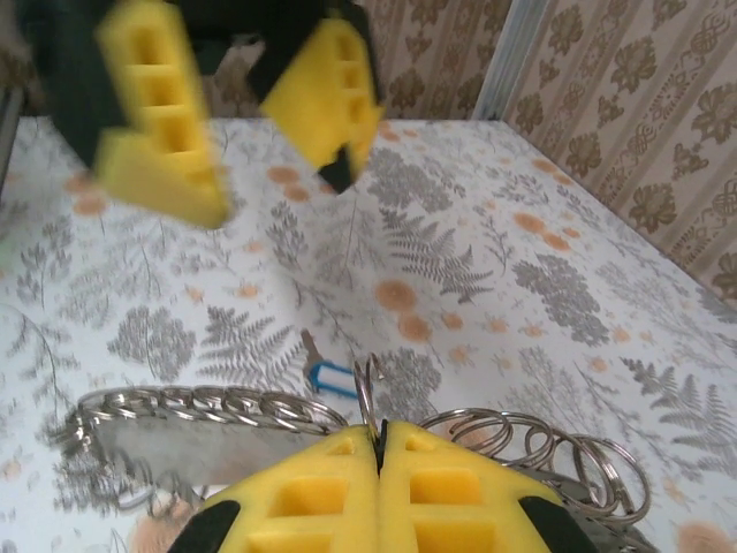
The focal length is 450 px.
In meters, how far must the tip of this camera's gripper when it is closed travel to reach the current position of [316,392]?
0.243

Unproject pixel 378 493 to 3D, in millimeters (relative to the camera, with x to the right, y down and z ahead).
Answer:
(1, 32, 65)

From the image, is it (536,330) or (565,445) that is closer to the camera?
(565,445)

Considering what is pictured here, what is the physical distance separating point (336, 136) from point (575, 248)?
441 millimetres

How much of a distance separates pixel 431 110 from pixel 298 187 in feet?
1.355

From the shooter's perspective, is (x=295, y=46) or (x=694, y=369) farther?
(x=694, y=369)

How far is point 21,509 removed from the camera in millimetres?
240

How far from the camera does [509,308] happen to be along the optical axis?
17.14 inches

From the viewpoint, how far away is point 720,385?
0.413 m

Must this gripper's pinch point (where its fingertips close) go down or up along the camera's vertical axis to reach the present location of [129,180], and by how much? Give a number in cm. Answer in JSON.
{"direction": "up", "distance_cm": 6.3}

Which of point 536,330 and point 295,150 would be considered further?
point 295,150

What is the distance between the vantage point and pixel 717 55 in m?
0.522

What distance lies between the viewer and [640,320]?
1.509ft

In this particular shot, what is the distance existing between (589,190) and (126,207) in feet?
2.106

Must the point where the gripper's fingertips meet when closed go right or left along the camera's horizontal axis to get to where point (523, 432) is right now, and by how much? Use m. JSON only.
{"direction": "right", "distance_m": 0.115}

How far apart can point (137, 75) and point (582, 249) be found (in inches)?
20.60

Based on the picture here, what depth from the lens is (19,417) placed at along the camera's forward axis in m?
0.274

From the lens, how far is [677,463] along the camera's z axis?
34.1 centimetres

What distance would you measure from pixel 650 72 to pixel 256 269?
1.892 feet

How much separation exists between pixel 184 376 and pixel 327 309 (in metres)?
0.126

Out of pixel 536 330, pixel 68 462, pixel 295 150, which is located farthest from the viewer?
pixel 295 150

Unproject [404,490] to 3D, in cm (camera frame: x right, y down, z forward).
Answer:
(0.5, 3.1, 6.5)

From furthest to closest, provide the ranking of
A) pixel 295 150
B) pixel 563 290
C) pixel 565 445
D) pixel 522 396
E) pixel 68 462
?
pixel 295 150 → pixel 563 290 → pixel 522 396 → pixel 565 445 → pixel 68 462

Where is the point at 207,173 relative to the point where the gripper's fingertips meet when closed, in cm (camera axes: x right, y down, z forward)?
(-5.0, -6.6, 4.0)

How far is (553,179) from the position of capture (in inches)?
26.11

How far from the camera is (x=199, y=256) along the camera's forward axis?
40.5cm

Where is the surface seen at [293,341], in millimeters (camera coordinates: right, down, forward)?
(-62, 52, 357)
